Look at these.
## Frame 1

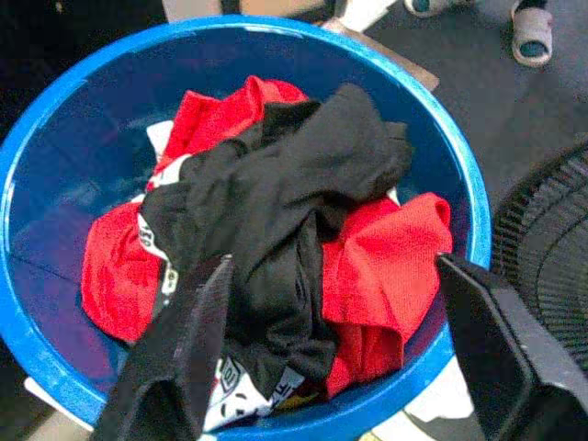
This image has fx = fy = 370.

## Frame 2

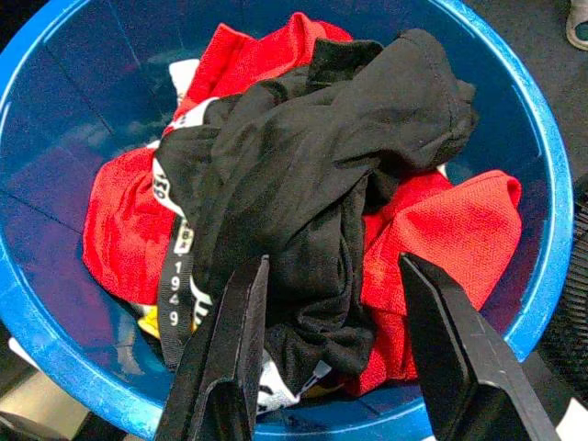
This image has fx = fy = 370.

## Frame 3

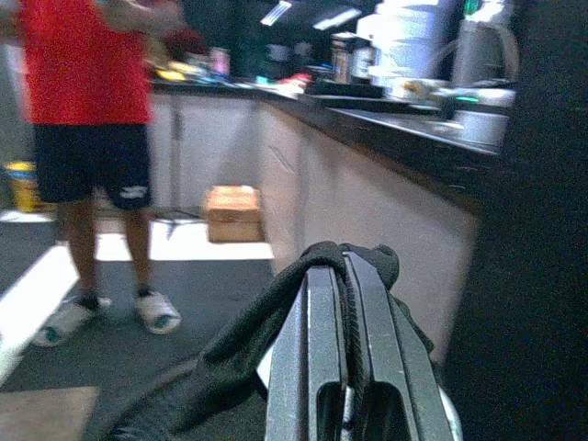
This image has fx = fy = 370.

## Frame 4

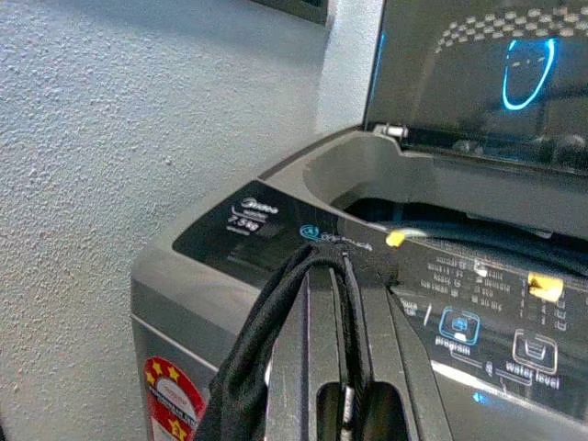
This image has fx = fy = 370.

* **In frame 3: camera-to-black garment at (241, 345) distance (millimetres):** 113
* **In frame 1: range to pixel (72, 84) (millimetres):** 254
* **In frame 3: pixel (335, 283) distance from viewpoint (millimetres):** 89
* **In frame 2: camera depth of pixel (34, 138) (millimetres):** 198
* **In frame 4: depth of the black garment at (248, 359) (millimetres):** 94
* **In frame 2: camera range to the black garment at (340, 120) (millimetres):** 155
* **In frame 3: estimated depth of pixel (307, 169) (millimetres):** 996
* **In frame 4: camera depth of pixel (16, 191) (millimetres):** 291
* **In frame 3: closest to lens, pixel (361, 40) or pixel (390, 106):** pixel (390, 106)
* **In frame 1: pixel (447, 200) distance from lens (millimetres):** 258
